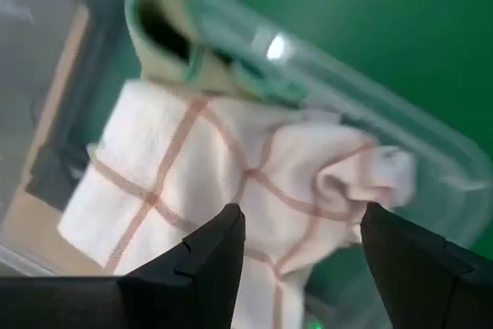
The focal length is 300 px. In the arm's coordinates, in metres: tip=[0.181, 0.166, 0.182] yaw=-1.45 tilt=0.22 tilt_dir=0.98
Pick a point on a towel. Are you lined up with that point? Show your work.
Towel: at (197, 152)
Where the gripper would land: (312, 175)
Gap right in the image ≈ -0.067 m
Gap up in the image ≈ 0.015 m
Image right, in the arm's axes = (cos(yaw), sin(yaw)) = (cos(-1.45), sin(-1.45)) = (0.121, -0.993)
Image up, in the arm's axes = (-sin(yaw), cos(yaw)) = (0.993, 0.121)
Move = gap right × image right + gap up × image up = -0.067 × (0.121, -0.993) + 0.015 × (0.993, 0.121) = (0.007, 0.068) m
New position = tip + move = (0.181, 0.166) + (0.007, 0.068) = (0.188, 0.234) m
Distance to move = √(0.007² + 0.068²) = 0.068 m
Lined up (within 0.02 m)? 0.068 ≥ 0.02, so no
